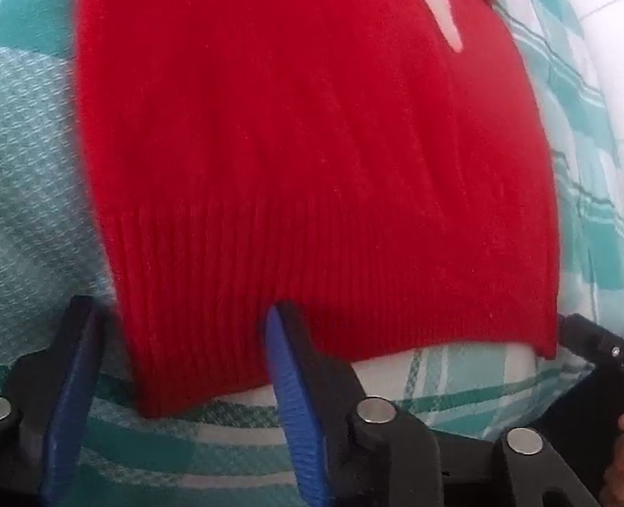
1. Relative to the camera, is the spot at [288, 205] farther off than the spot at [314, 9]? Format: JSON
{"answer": false}
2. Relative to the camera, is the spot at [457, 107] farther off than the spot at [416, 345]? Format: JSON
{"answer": true}
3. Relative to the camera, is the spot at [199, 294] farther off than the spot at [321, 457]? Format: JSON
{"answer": true}
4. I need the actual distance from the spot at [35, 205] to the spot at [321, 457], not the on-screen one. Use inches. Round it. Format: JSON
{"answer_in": 3}
